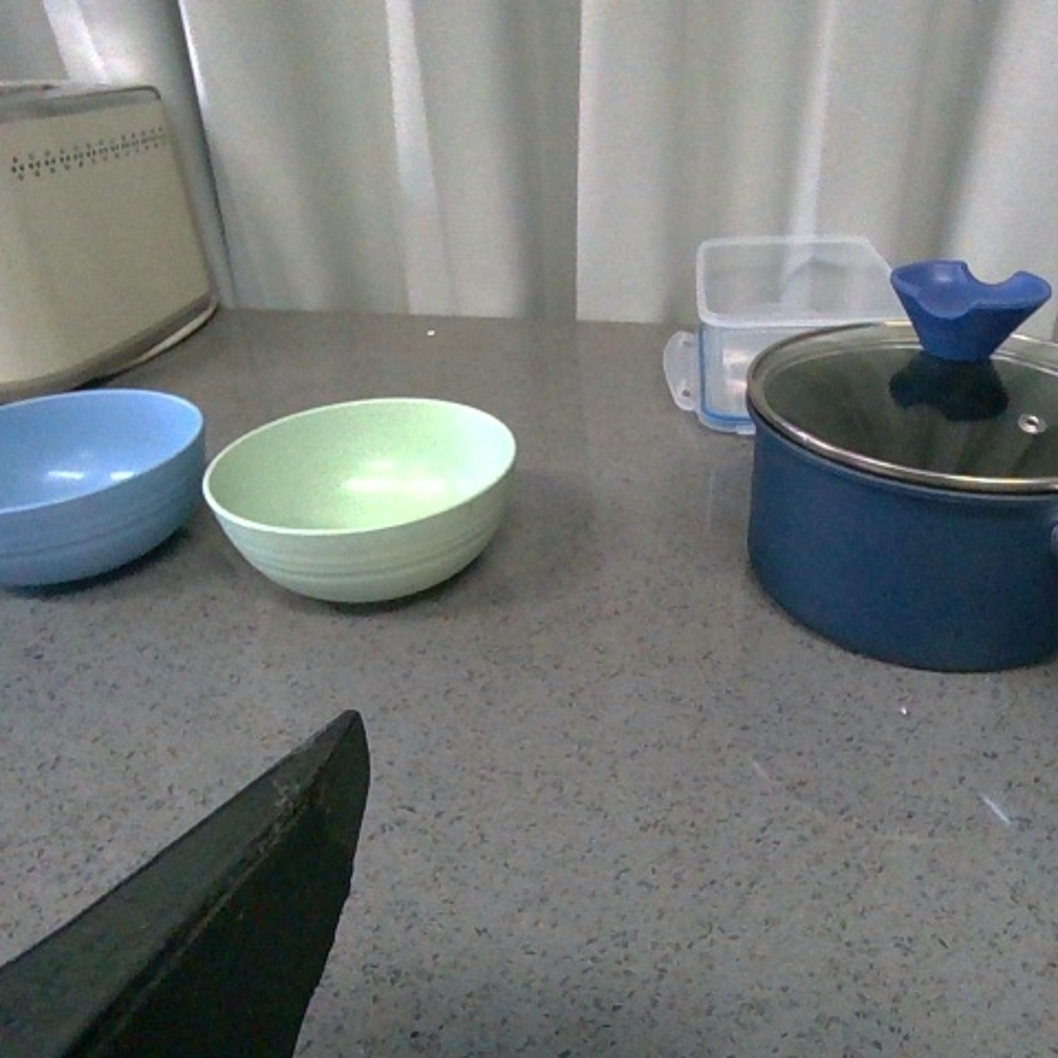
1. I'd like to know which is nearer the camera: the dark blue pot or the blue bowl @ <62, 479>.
the dark blue pot
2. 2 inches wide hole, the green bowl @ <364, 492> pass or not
no
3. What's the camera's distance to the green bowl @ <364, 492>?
17.1 inches
